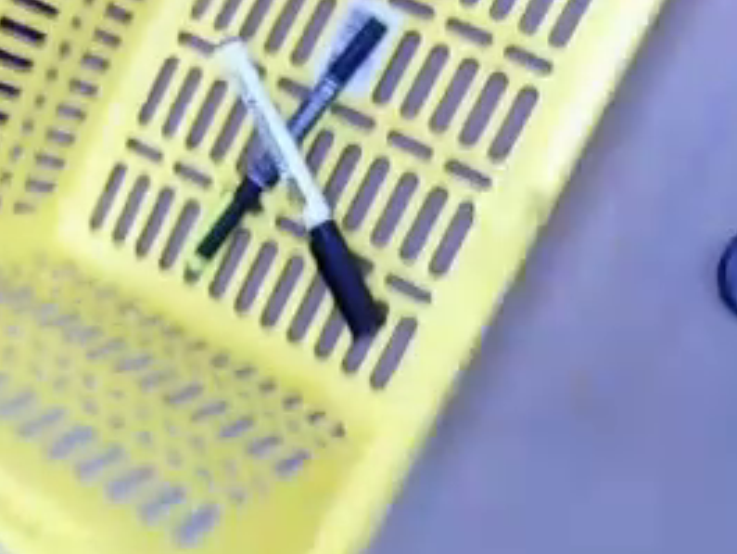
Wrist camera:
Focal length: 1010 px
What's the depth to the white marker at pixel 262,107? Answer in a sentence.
The camera is 0.411 m from the white marker at pixel 262,107.
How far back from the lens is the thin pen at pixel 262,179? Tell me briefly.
0.424 m, roughly.
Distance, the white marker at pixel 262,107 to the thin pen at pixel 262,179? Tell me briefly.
Somewhere around 0.032 m.
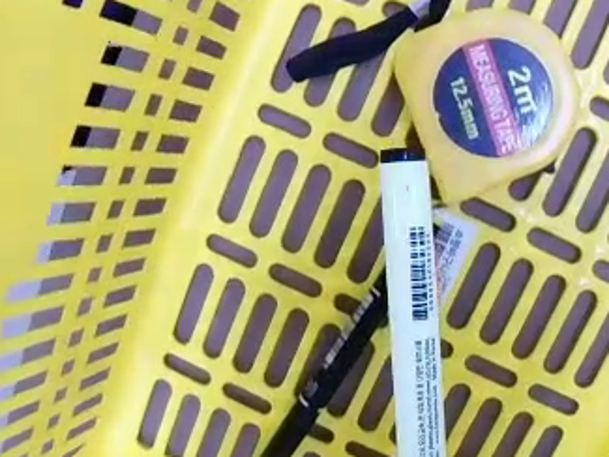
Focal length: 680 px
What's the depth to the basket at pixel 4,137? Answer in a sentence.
The camera is 0.156 m from the basket at pixel 4,137.
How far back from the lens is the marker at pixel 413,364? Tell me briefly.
0.130 m, roughly.
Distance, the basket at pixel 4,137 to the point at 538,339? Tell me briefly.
Somewhere around 0.195 m.
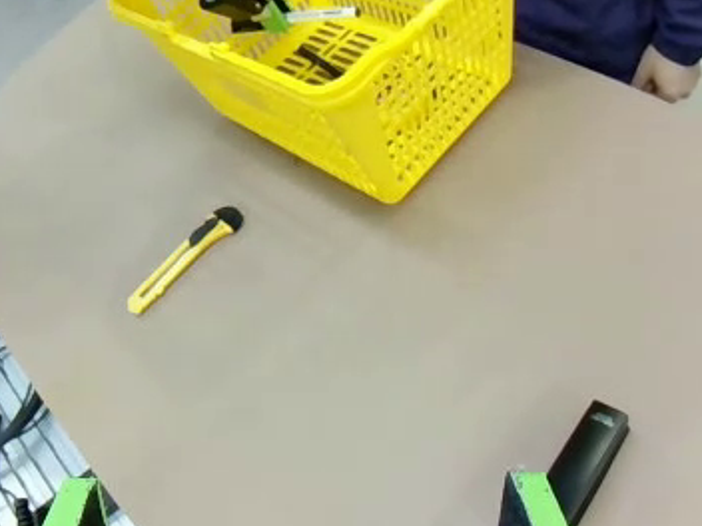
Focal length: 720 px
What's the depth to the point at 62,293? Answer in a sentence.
The camera is 0.740 m from the point at 62,293.
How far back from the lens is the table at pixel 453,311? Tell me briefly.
0.587 m, roughly.
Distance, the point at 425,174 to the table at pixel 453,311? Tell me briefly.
Somewhere around 0.149 m.
